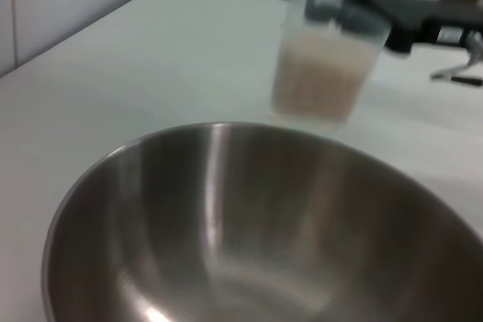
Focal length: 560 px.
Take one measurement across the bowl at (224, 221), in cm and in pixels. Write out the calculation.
True span ~ 21.5 cm
Opposite edges: (52, 222), (463, 222)
Span in the image = 463 - 52 = 411 px
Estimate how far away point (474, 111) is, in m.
0.586
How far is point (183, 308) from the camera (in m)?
0.337
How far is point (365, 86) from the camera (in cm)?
60.5
